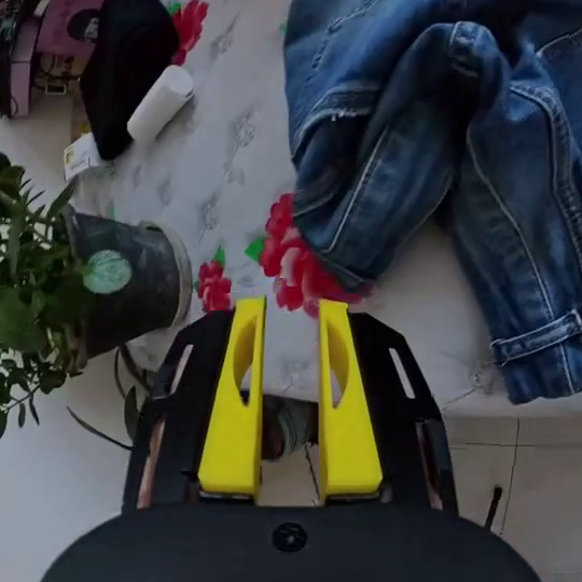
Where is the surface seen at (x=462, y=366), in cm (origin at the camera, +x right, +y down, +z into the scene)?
(13.5, 5.9, 21.1)

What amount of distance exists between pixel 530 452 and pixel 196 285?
1.251 m

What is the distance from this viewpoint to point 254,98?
302mm

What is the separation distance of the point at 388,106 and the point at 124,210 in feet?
1.937

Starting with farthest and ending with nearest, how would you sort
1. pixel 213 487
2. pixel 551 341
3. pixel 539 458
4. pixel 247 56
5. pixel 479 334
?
pixel 539 458 > pixel 247 56 > pixel 479 334 > pixel 551 341 > pixel 213 487

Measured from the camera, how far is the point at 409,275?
230 mm

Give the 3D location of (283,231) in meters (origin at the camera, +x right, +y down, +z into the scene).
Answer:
(-0.007, -0.062, 0.310)

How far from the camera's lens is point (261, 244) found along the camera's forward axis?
333mm

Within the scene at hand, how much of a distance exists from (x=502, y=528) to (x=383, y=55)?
5.289 ft

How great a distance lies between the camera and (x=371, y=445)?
0.067m

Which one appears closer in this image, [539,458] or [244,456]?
[244,456]

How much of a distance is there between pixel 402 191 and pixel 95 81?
687 millimetres

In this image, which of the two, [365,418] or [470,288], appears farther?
[470,288]

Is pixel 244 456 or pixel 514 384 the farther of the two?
pixel 514 384

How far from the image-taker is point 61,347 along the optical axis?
282 millimetres

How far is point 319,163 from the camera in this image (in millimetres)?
147

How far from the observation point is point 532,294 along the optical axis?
0.138 meters

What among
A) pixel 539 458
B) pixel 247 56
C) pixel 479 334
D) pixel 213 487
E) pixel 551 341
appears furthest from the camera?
pixel 539 458

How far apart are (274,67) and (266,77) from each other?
0.046 feet

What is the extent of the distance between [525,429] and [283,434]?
2.876ft

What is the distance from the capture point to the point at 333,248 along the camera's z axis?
168 mm

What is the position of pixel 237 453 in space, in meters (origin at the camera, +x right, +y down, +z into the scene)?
(-0.013, 0.038, 0.066)

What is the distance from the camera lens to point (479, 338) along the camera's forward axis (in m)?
0.199
